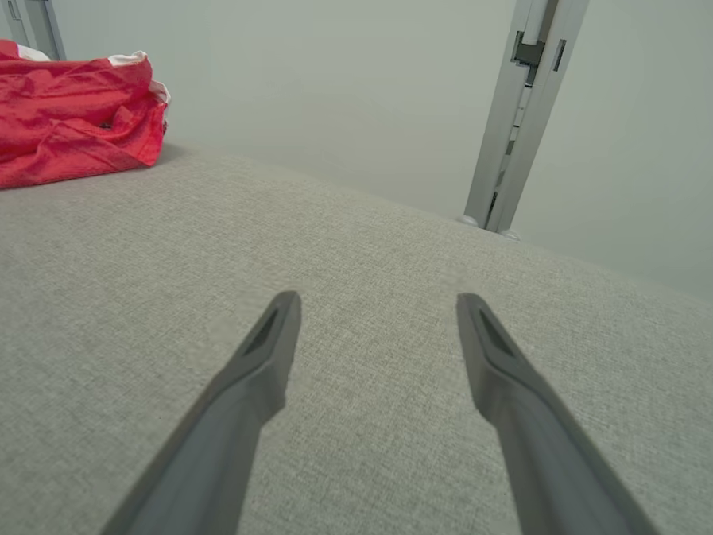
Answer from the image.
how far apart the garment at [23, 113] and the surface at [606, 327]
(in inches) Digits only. 18.5
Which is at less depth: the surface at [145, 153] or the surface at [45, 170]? surface at [45, 170]
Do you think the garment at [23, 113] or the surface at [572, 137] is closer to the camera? garment at [23, 113]
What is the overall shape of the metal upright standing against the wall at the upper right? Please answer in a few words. Long, straight and narrow
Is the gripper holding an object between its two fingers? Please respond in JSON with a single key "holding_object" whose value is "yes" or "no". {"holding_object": "no"}
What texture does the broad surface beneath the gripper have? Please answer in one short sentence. The surface has a fine, speckled, fabric-like texture.
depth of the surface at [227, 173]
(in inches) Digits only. 14.7
